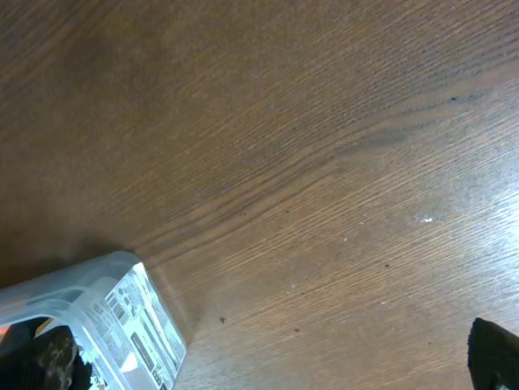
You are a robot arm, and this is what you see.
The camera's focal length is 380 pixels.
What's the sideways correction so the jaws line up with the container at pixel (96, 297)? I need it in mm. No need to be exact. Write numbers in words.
One hundred two millimetres to the left.
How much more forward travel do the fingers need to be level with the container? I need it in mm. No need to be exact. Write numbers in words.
One hundred nineteen millimetres.
